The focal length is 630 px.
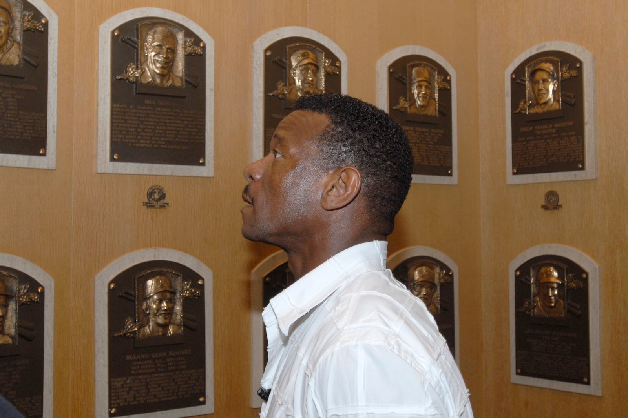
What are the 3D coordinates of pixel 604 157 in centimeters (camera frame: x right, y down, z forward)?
(148, -26, 319)

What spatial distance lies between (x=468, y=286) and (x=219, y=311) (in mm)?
1512

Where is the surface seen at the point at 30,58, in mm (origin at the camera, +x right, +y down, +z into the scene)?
(-1123, -599, 2488)

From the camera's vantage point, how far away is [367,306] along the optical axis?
1207 millimetres

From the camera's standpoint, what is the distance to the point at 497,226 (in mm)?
3615

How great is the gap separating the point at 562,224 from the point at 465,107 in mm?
879

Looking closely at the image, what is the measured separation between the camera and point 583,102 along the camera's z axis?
3268 mm

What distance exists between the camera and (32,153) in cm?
249

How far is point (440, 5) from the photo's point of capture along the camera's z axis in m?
3.63

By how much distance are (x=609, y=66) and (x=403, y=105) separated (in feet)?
3.46

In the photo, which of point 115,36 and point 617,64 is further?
point 617,64

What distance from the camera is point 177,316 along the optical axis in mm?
2770

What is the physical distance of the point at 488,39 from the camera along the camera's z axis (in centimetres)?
370

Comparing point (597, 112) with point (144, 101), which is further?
point (597, 112)

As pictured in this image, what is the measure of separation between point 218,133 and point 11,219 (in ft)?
3.14

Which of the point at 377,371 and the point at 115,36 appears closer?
the point at 377,371

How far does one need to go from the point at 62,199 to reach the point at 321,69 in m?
1.40

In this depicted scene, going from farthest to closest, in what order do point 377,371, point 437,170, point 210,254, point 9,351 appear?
point 437,170 > point 210,254 > point 9,351 > point 377,371

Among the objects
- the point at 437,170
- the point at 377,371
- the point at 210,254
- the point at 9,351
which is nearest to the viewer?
the point at 377,371

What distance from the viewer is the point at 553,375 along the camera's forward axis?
3307 mm

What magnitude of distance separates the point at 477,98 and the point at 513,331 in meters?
1.37

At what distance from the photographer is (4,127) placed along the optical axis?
2420mm

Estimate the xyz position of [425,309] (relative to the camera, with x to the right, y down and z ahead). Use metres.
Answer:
(0.25, 0.22, 1.38)
